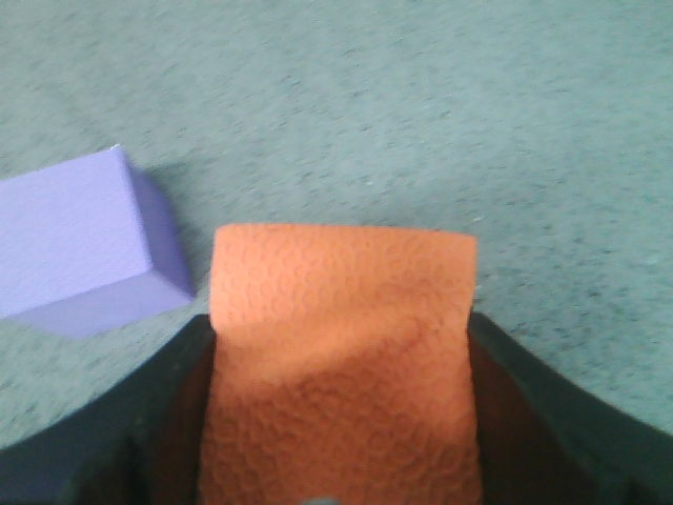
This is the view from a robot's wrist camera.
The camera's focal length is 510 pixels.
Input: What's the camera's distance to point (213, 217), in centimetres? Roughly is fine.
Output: That's 28 cm.
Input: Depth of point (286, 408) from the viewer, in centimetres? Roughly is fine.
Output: Roughly 10 cm.
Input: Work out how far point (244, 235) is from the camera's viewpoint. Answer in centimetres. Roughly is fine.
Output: That's 12 cm.
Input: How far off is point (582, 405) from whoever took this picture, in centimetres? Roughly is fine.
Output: Roughly 8 cm.
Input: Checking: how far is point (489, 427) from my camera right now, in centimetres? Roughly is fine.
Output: Approximately 9 cm.
